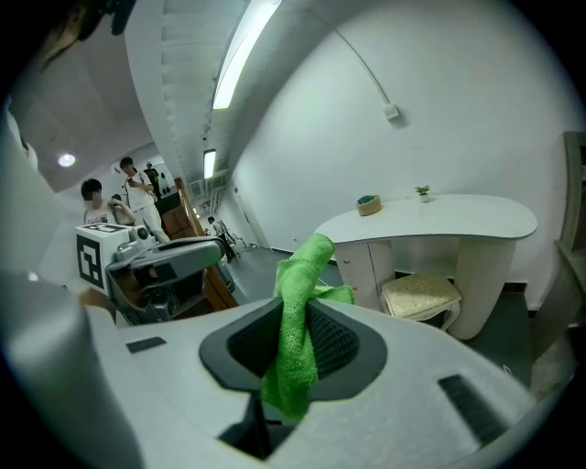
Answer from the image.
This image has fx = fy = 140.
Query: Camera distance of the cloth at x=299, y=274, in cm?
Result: Roughly 11.1cm.
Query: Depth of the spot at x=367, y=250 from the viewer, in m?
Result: Roughly 0.721m.
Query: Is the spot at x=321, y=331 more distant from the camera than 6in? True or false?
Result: False.
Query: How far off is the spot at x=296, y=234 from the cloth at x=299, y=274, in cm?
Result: Roughly 215.1cm.
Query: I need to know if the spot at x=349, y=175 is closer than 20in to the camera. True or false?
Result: False.
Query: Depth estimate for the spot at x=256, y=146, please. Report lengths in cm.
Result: Roughly 196.2cm.
